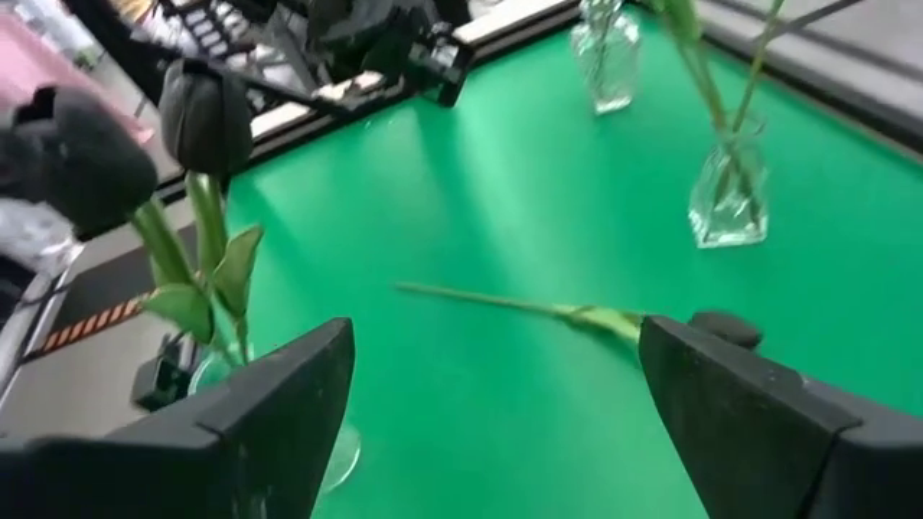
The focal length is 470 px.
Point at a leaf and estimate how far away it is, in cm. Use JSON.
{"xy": [178, 302], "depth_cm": 18.2}
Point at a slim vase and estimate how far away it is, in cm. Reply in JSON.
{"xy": [729, 208], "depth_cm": 40.9}
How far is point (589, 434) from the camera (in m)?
0.354
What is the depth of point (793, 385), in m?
0.071
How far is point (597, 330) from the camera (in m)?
0.409
